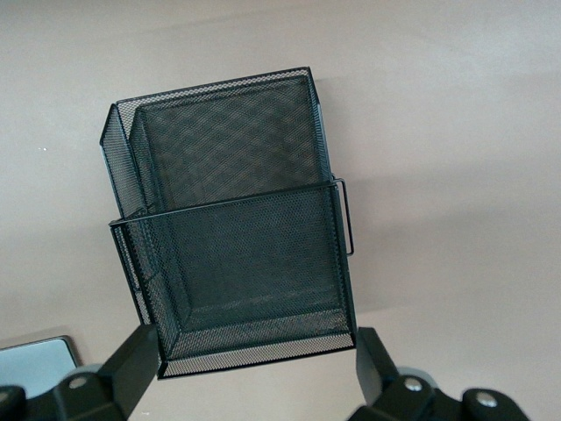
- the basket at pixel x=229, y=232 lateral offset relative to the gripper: 6.8 centimeters left
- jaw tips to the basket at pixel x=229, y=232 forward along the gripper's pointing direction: 35.8 centimeters
